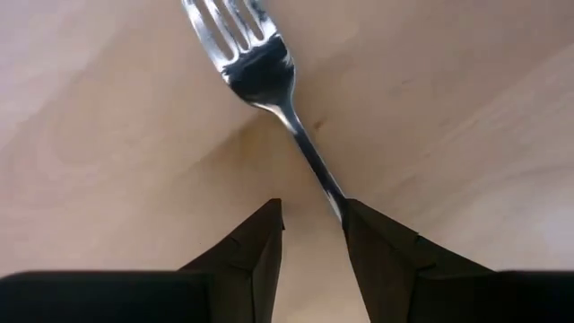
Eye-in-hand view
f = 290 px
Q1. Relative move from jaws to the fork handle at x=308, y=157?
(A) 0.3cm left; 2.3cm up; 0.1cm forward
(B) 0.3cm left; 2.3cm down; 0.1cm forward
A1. (A) 0.3cm left; 2.3cm up; 0.1cm forward

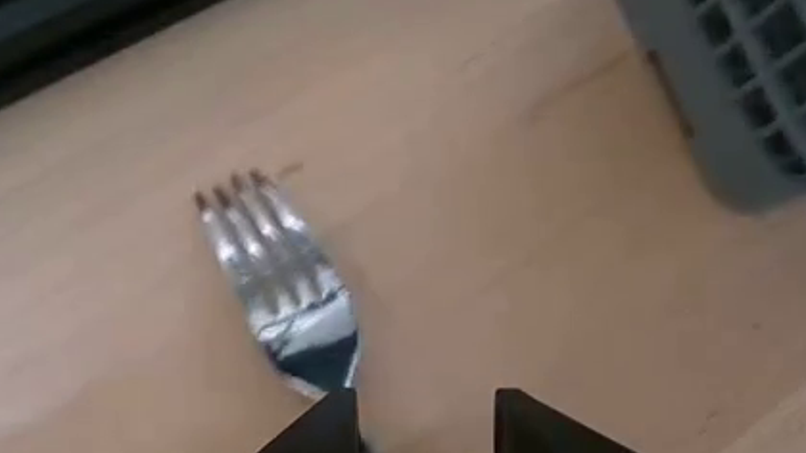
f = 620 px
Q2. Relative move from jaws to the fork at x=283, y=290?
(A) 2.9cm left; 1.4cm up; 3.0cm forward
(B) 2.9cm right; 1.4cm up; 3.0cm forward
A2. (A) 2.9cm left; 1.4cm up; 3.0cm forward

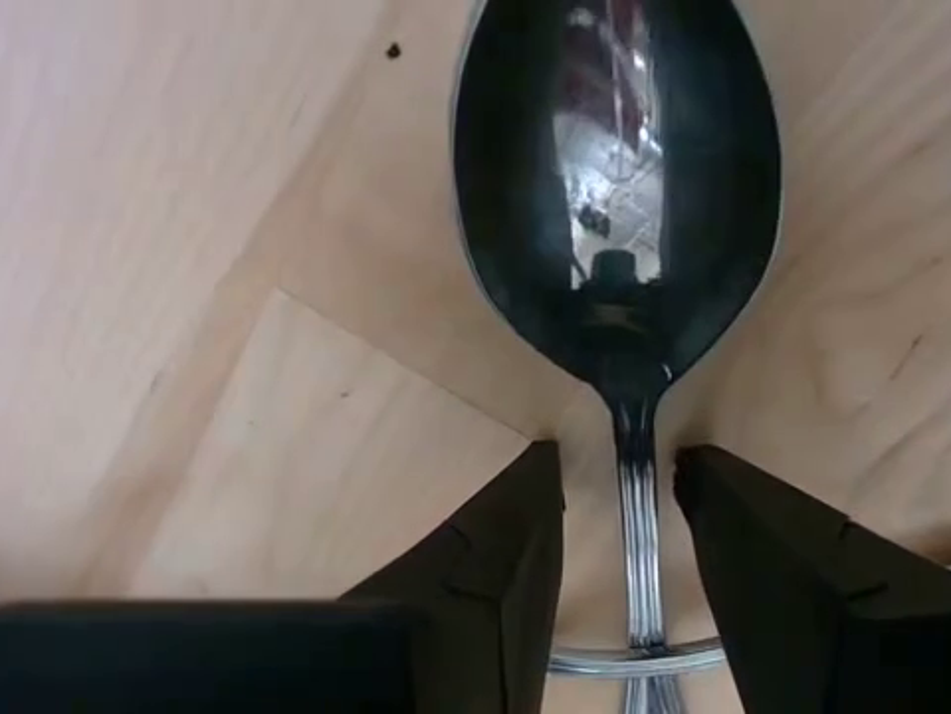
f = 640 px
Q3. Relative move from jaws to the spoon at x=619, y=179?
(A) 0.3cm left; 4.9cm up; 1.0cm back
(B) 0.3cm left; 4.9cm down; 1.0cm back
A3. (A) 0.3cm left; 4.9cm up; 1.0cm back

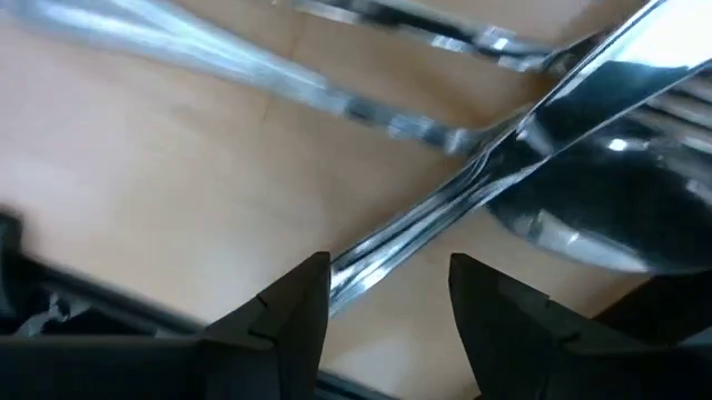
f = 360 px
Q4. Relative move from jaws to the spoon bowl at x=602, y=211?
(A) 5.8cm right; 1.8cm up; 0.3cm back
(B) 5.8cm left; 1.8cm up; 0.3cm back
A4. (A) 5.8cm right; 1.8cm up; 0.3cm back

